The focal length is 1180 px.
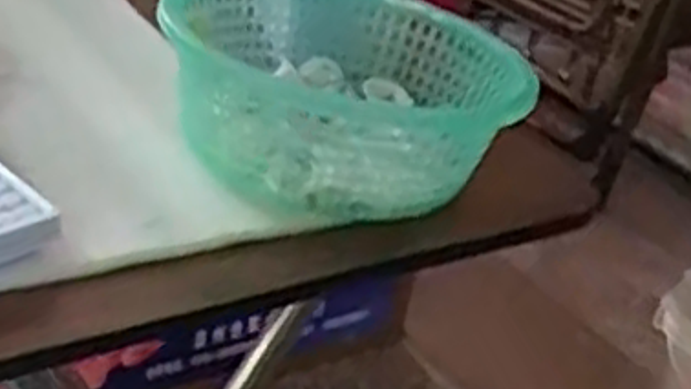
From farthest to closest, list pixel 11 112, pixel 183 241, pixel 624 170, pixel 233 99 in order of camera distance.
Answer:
pixel 624 170
pixel 11 112
pixel 233 99
pixel 183 241

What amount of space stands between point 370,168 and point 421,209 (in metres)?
0.059

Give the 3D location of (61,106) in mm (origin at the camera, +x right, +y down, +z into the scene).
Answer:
(-214, -66, 874)

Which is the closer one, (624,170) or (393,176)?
(393,176)

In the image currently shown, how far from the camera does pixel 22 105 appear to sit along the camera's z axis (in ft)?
2.761

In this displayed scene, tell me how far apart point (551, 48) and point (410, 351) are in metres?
0.902

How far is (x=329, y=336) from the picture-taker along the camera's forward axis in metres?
1.792

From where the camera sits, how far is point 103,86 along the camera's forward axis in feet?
4.036

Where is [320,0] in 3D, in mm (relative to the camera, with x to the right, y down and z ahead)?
(-18, -144, 870)

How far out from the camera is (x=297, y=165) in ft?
2.273

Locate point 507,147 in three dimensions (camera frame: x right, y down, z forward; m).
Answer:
(0.271, -0.080, 1.994)

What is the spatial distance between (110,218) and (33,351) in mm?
95

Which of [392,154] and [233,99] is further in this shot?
[233,99]

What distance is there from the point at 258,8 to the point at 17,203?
277 millimetres

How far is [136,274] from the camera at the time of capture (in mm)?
658

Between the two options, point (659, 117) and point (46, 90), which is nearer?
point (46, 90)

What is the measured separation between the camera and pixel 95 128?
0.918 meters

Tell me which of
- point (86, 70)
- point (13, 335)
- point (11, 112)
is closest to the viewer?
point (13, 335)

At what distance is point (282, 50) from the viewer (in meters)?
0.858

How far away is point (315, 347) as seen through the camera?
180.1 cm

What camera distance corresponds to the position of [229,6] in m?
0.821

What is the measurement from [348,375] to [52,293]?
47.03 inches

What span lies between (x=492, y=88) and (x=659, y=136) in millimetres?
1762
